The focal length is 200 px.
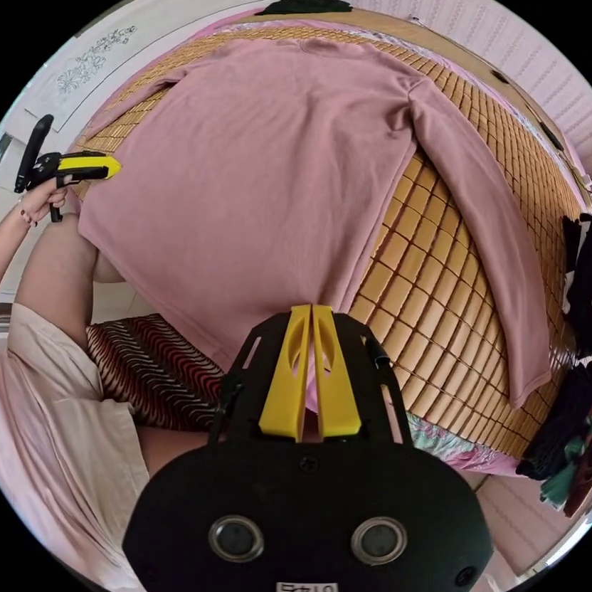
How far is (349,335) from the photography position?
0.092 meters

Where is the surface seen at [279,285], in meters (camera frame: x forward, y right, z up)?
(0.197, -0.016, 0.010)

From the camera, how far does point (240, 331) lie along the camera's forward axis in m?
0.194

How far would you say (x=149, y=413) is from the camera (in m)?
0.197

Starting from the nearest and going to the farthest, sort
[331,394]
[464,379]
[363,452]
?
[363,452] < [331,394] < [464,379]

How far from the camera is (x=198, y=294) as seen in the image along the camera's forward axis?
0.199m

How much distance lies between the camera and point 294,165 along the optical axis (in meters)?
0.204

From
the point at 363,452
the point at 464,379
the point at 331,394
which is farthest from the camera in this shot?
the point at 464,379

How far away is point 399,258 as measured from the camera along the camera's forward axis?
19.7cm

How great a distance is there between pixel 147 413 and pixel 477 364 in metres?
0.438

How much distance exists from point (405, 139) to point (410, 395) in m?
0.332

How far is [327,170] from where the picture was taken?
0.202 m

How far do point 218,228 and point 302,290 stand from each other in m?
0.114

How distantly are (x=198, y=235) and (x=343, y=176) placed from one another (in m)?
0.174

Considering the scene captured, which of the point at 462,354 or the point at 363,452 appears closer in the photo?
the point at 363,452

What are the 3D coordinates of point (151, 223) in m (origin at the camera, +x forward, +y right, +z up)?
(0.209, -0.184, 0.093)

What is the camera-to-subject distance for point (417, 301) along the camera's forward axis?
192 millimetres

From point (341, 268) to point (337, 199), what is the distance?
0.255 ft

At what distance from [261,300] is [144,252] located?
0.167 meters

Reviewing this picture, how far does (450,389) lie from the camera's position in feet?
0.596

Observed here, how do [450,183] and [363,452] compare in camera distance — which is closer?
[363,452]

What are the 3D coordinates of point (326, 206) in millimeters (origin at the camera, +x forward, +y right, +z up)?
(200, 32, 95)

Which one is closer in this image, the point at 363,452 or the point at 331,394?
the point at 363,452
